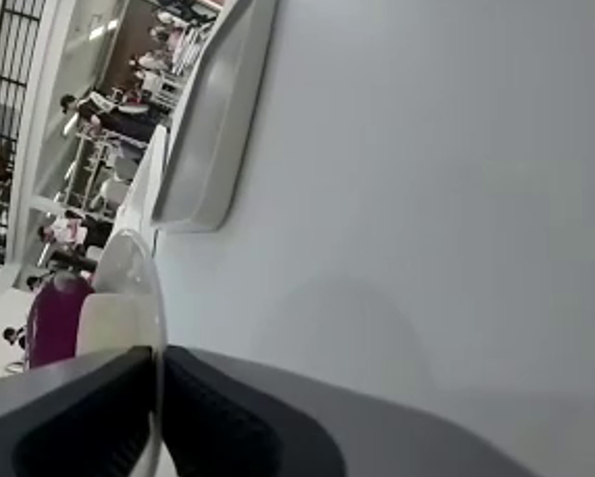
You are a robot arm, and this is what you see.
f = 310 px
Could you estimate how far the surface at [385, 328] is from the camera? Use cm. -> 15
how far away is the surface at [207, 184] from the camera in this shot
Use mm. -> 294
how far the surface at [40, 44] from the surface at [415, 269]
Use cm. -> 554
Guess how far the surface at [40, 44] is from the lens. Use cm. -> 305
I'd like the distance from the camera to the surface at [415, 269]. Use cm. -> 15
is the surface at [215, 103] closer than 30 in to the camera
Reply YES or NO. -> YES
